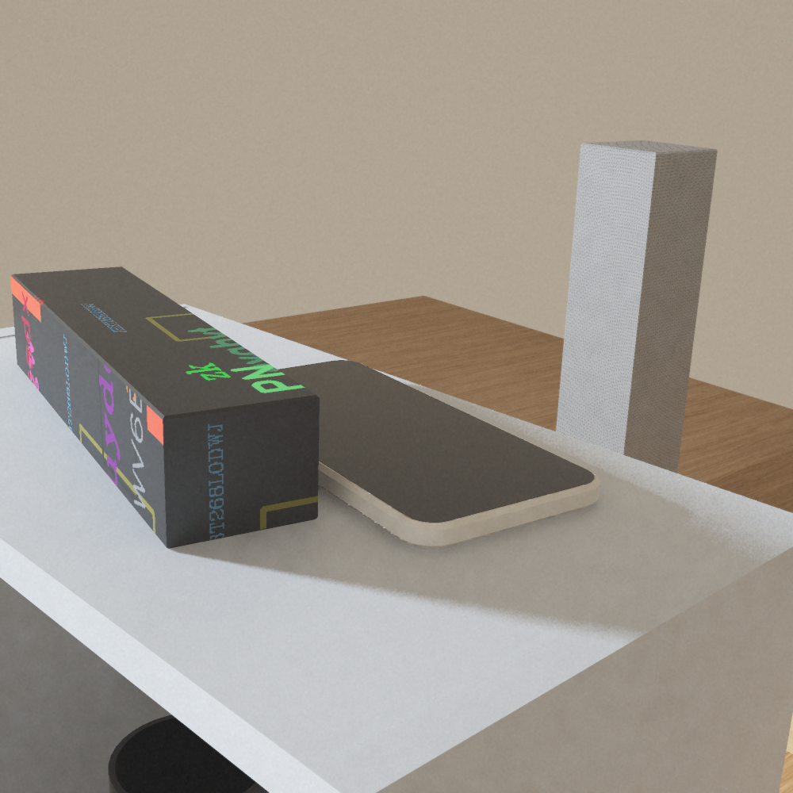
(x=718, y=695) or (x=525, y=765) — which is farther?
(x=718, y=695)

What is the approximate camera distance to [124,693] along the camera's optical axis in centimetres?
61.6

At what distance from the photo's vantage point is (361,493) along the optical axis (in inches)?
13.30

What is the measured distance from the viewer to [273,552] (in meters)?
0.314

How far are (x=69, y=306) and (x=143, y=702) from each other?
30.0 cm

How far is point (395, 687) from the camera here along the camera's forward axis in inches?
9.91

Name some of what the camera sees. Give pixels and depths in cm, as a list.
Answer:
- box (169, 405): 30.9 cm

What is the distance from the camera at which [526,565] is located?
31.2cm

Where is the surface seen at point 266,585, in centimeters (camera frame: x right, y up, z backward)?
(-3.5, -5.0, -29.5)

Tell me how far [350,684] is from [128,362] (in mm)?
143

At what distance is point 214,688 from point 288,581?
53mm

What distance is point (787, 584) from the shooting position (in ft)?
1.094

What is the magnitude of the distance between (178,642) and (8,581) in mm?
79

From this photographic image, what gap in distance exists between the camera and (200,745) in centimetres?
56.1

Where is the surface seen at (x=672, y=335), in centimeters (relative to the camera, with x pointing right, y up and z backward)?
(80.6, 17.9, -322.7)

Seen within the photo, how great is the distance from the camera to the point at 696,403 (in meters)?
5.043

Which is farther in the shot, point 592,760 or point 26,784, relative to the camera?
point 26,784

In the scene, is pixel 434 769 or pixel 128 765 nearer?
pixel 434 769
